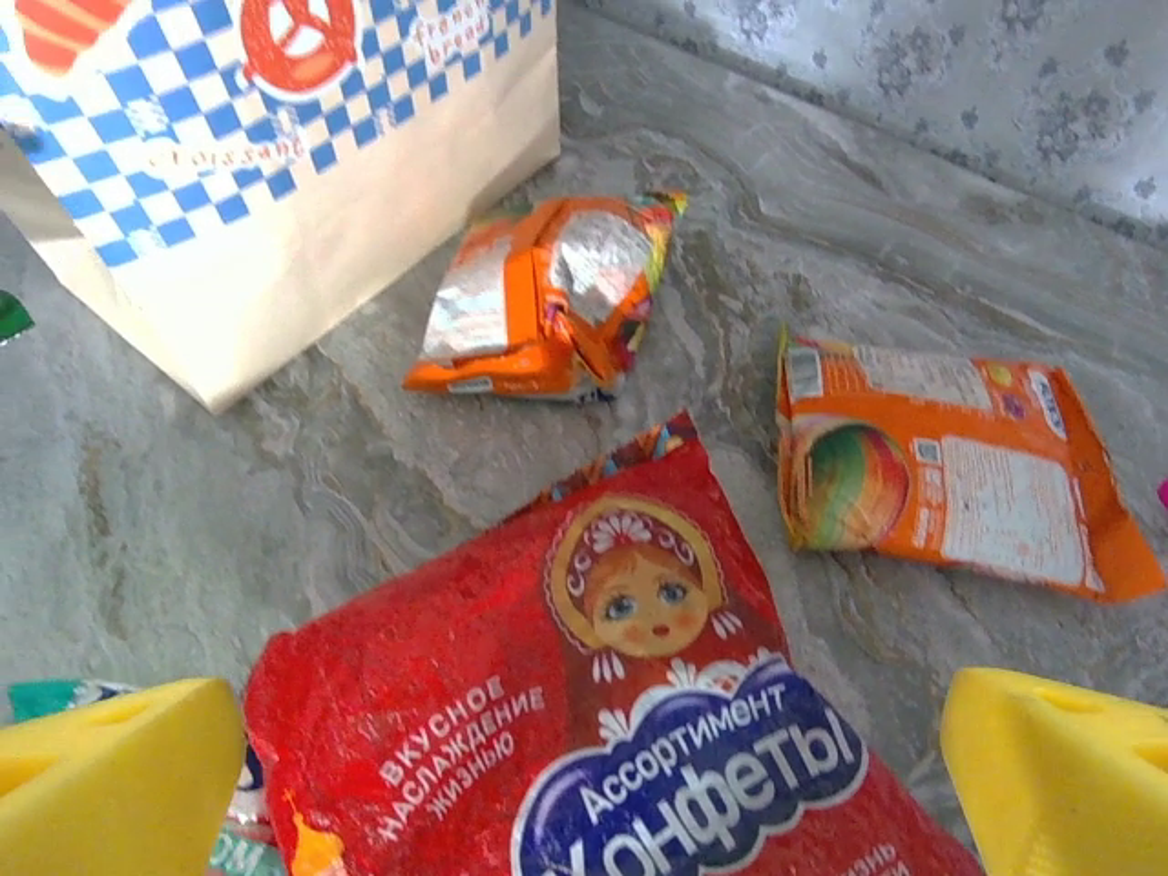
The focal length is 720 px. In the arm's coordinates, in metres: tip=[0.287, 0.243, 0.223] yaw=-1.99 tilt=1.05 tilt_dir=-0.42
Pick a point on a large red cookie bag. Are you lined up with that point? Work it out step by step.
Large red cookie bag: pixel (603, 730)
Spot straight below the gripper: (590, 840)
Gap right in the image ≈ 0.005 m
Gap up in the image ≈ 0.032 m
Image right, in the arm's axes = (cos(yaw), sin(yaw)) = (cos(-1.99), sin(-1.99)) = (-0.407, -0.913)
Image up, in the arm's axes = (-sin(yaw), cos(yaw)) = (0.913, -0.407)
Move = gap right * image right + gap up * image up = 0.005 * (-0.407, -0.913) + 0.032 * (0.913, -0.407) = (0.027, -0.018) m
New position = tip + move = (0.287, 0.243) + (0.027, -0.018) = (0.314, 0.225) m
Length of the move = sqrt(0.027^2 + (-0.018)^2) = 0.032 m
Lined up (within 0.02 m)? 0.032 >= 0.02, so no
